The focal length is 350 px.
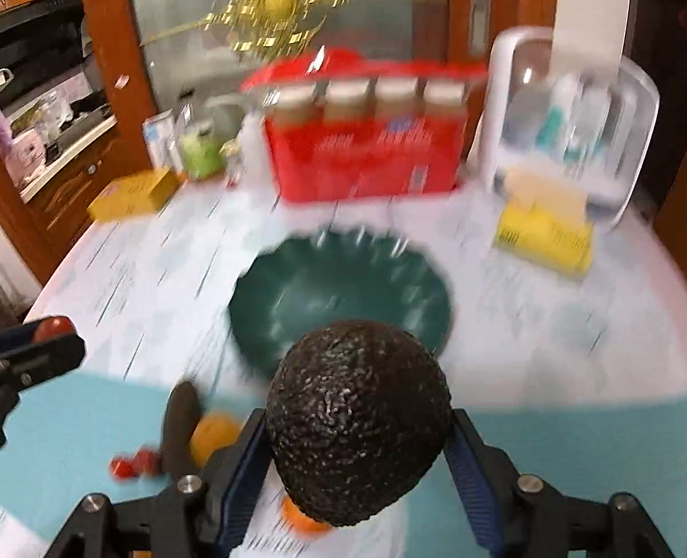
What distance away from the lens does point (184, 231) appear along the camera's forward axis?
53.4 centimetres

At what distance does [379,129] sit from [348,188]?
110 millimetres

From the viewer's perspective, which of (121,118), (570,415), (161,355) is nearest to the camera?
(570,415)

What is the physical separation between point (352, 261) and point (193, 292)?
211 millimetres

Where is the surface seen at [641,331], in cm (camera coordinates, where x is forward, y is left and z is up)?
(32.9, -38.9, -5.4)

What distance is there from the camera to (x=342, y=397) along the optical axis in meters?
0.087

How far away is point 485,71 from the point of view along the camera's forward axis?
0.404 metres

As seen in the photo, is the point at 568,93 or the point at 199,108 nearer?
the point at 568,93

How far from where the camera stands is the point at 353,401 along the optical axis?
8.6cm

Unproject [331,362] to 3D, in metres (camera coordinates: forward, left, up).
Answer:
(0.094, 0.003, -0.023)

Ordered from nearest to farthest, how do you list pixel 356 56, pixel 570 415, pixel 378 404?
pixel 378 404, pixel 570 415, pixel 356 56

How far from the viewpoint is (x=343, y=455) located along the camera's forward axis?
83 mm

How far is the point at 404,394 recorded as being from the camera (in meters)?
0.085

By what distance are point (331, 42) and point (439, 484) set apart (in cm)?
69.0

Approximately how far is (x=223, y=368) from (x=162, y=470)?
0.416 ft

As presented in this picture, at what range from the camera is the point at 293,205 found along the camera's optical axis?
1.809 feet

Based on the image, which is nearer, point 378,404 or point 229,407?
point 378,404

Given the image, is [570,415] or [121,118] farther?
[121,118]

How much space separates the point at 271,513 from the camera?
23.8 cm

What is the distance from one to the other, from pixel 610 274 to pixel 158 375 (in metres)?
0.615

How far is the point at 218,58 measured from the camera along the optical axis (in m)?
0.569

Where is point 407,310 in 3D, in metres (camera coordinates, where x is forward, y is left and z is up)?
(0.372, -0.069, -0.033)

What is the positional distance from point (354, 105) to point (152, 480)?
49.0cm
